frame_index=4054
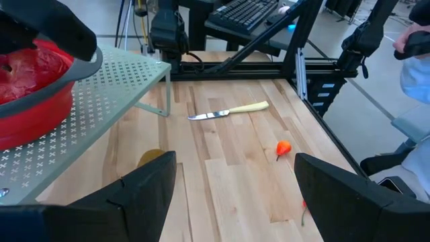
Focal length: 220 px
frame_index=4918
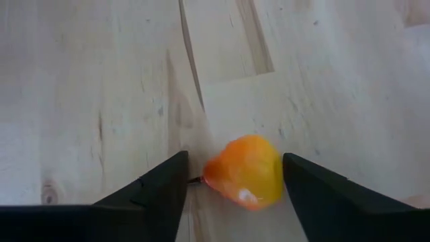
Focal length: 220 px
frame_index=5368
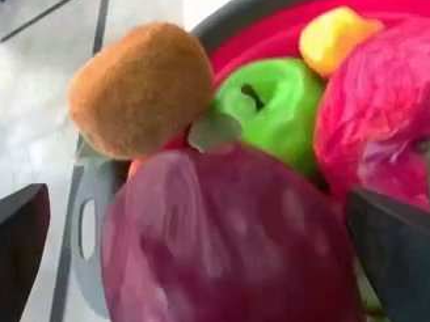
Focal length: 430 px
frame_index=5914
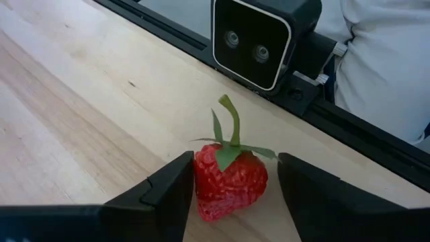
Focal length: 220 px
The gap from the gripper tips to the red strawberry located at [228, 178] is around 2.5 cm.
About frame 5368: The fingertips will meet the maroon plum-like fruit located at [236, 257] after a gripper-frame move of 0.7 cm right, 0.5 cm down and 1.6 cm back.
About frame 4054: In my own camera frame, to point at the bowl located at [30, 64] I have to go up.
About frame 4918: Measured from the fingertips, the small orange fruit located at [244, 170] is 2.4 cm away.
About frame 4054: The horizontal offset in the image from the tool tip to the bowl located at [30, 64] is 19.5 cm left.
